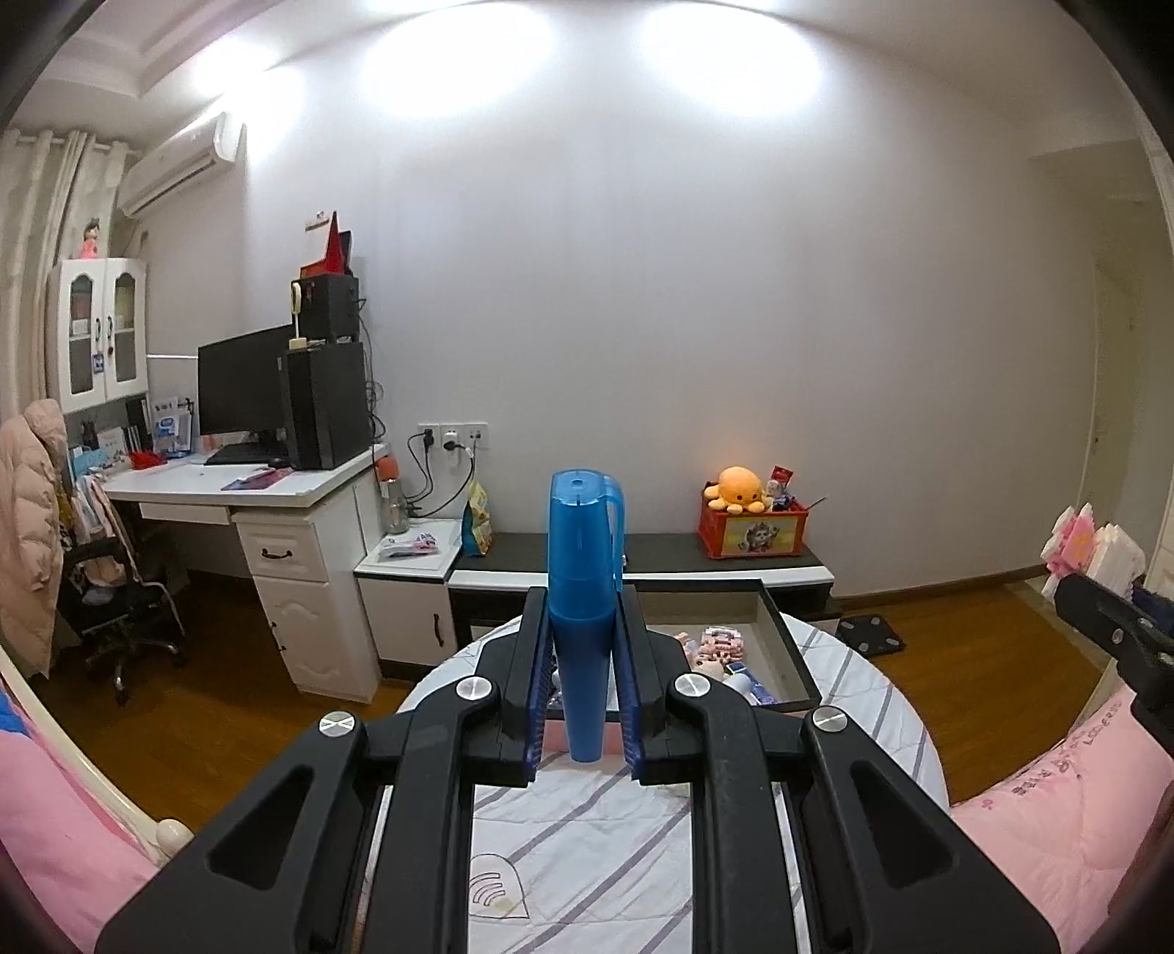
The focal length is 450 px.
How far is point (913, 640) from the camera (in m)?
1.406
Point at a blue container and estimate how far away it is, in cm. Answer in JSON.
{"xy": [585, 544], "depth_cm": 9.7}
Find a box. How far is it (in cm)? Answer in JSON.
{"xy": [748, 534], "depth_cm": 135.1}
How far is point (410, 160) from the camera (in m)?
1.207
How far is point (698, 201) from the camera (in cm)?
124.6
